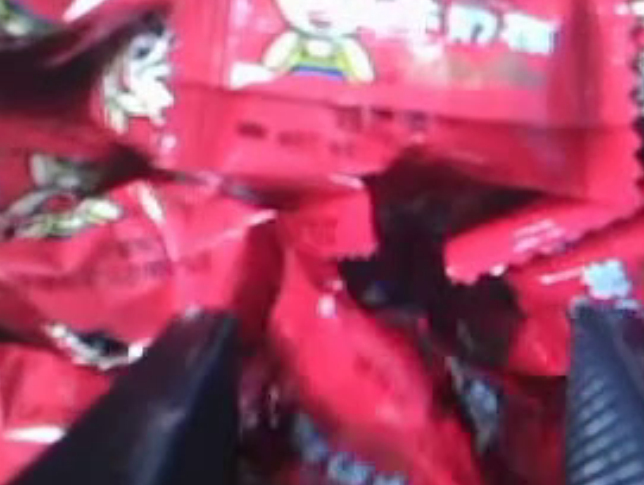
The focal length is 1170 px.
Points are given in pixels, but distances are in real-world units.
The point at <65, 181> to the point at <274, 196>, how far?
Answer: ~26 mm.
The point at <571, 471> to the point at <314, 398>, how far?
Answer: ~26 mm.
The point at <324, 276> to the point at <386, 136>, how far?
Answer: ~20 mm.
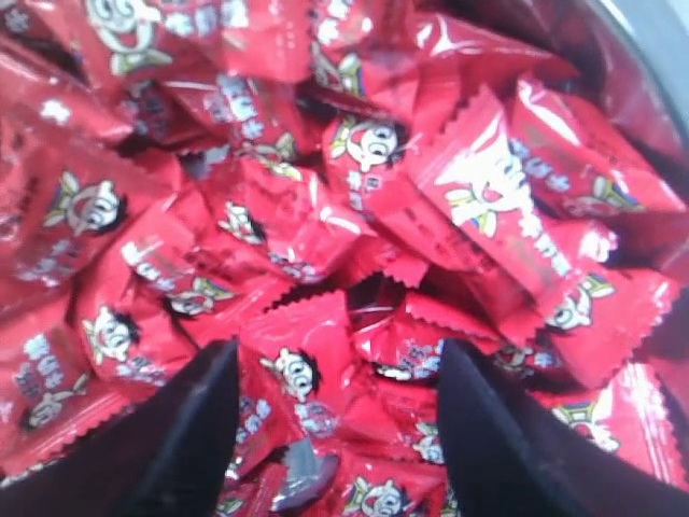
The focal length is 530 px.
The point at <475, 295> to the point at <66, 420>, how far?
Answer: ~101 mm.
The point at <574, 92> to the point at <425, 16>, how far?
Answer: ~31 mm.
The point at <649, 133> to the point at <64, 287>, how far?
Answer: ~122 mm.
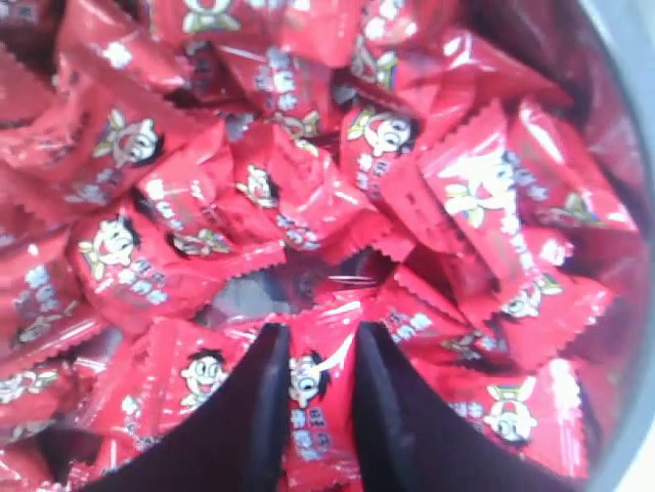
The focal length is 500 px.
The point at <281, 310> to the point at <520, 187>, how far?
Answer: ~71 mm.
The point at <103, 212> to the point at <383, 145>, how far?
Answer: ~69 mm.
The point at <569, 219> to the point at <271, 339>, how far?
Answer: ~70 mm.
